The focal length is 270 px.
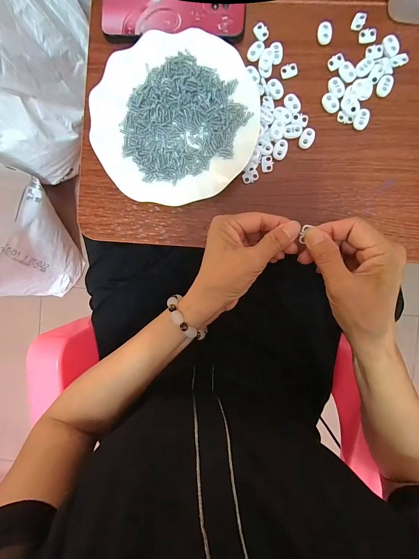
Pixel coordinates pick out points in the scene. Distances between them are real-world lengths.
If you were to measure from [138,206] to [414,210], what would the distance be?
1.053 ft

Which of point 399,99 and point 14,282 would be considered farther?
point 14,282

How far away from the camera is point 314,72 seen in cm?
30.8

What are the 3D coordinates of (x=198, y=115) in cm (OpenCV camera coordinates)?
(-1.2, -18.8, 30.7)

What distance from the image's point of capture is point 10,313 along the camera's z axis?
166.6cm

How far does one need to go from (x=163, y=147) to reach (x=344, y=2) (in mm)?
260

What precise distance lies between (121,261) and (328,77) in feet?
1.209

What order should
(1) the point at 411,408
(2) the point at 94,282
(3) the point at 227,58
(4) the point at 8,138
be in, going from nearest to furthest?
1. (1) the point at 411,408
2. (3) the point at 227,58
3. (2) the point at 94,282
4. (4) the point at 8,138

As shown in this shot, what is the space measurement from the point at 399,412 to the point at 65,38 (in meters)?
0.785

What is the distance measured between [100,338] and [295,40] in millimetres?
489

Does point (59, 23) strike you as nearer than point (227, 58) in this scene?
No

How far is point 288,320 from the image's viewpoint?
0.416m

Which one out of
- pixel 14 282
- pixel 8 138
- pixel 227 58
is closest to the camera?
pixel 227 58

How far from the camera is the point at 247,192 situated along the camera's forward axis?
0.320 m

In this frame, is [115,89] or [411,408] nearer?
[411,408]

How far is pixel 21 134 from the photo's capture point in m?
0.578

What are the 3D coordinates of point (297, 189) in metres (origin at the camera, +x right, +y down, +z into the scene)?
(0.104, -0.107, 0.316)

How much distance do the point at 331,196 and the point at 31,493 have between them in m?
0.400

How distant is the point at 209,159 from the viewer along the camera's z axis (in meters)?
0.309

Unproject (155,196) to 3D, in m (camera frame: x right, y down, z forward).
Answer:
(-0.061, -0.094, 0.303)

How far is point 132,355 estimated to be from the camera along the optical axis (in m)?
0.276

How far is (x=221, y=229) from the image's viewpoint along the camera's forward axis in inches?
9.97

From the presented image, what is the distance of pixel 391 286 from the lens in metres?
0.222
